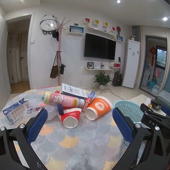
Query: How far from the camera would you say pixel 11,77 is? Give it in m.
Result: Approximately 2.1 metres.
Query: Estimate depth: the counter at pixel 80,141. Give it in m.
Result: Approximately 0.2 metres.
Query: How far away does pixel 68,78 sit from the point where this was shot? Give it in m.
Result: Approximately 2.0 metres.
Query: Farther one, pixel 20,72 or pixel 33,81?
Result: Pixel 20,72.
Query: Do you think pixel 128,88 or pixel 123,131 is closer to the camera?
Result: Pixel 123,131.
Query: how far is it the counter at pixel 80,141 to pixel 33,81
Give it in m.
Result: Approximately 1.9 metres.
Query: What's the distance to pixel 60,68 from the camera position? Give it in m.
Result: Approximately 1.6 metres.
